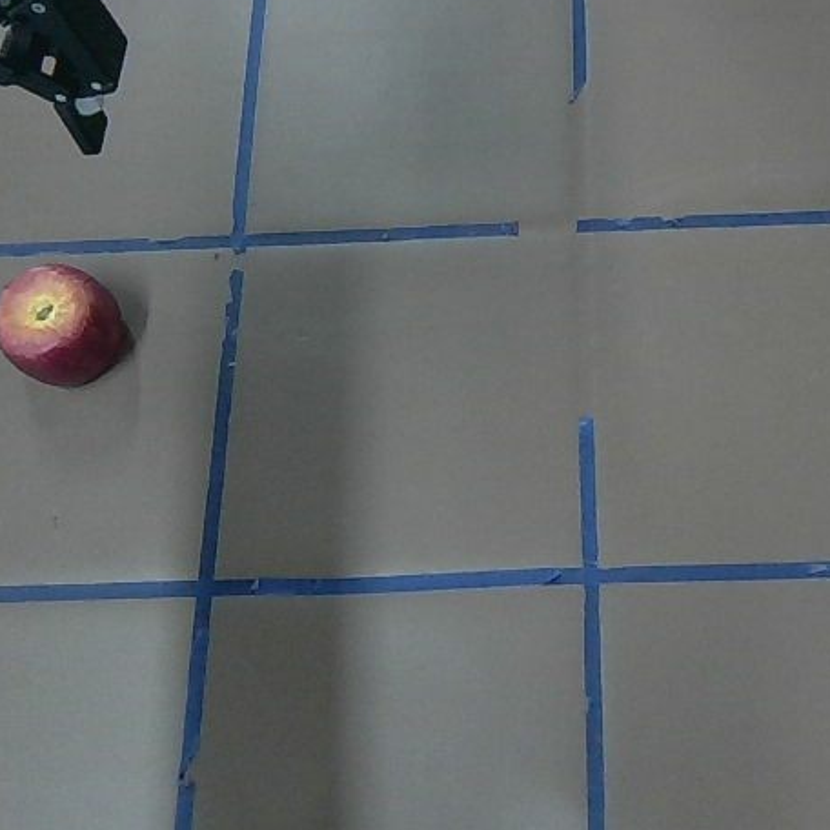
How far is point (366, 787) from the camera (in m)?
0.742
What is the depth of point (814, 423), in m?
0.820
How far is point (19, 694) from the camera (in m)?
0.774
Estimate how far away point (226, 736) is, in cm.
76.0
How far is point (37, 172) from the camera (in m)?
0.930
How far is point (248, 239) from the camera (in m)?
0.900
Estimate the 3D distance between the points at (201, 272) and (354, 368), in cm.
13.6
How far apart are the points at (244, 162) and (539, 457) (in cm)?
30.7
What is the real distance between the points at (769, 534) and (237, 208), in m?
0.429
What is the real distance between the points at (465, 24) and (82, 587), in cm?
47.2
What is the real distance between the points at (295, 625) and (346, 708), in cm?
6.0
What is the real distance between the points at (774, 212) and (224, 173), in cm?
39.2
